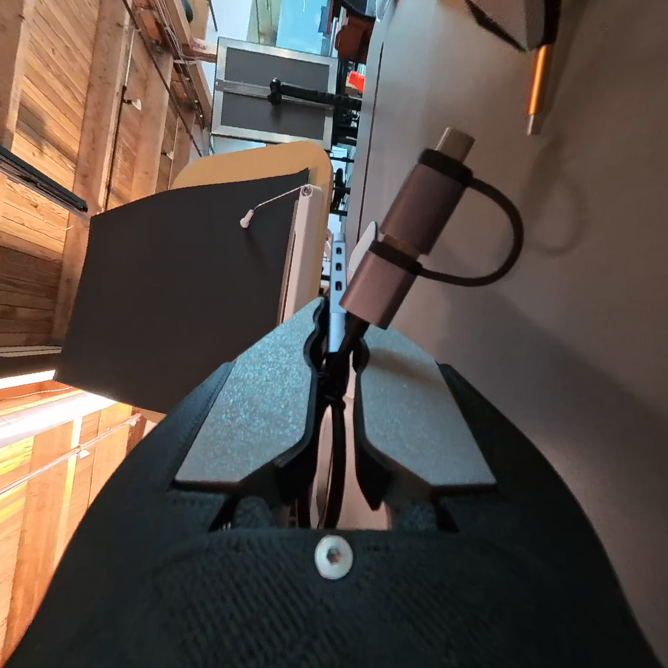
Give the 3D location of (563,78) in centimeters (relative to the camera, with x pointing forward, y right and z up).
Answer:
(12.1, 8.7, 9.7)

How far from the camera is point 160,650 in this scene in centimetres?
4.2

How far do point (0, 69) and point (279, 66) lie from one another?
3261 millimetres

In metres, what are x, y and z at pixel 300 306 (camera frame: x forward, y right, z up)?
(0.318, -0.033, 0.028)

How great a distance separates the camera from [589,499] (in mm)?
91

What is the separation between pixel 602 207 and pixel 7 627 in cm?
599.3

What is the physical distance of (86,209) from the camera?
3341 mm

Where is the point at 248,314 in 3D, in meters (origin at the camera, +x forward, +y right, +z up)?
(0.355, -0.093, 0.022)

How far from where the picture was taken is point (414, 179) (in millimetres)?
87

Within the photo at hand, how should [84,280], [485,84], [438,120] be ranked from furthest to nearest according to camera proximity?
1. [84,280]
2. [438,120]
3. [485,84]

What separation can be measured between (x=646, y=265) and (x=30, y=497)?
522.8cm

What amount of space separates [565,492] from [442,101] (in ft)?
0.889

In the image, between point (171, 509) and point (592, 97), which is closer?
point (171, 509)

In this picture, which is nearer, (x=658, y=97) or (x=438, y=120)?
(x=658, y=97)

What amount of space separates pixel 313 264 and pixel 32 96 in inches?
175.15

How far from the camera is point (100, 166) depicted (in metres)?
3.776

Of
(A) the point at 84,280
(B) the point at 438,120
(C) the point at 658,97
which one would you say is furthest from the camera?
(A) the point at 84,280

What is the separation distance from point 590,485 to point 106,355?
53.4 centimetres

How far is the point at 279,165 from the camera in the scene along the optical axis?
0.371 meters

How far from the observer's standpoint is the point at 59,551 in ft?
12.181

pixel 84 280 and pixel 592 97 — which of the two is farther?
pixel 84 280

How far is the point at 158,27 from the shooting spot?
4.715 m

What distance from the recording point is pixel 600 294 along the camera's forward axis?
0.313ft
